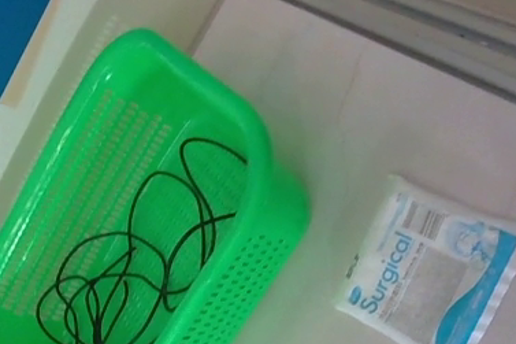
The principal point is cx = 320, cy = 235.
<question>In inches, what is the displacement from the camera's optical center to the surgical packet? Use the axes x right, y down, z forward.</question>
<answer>(2.8, 0.8, 13.1)</answer>
